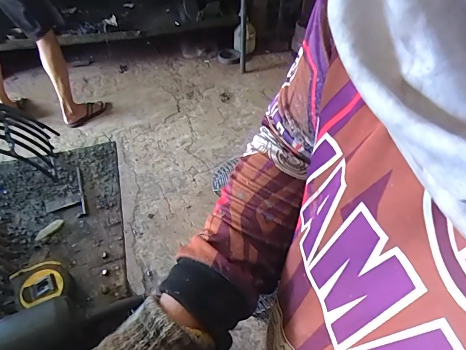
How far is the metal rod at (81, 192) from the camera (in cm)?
47.7
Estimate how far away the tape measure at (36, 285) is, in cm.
37.6
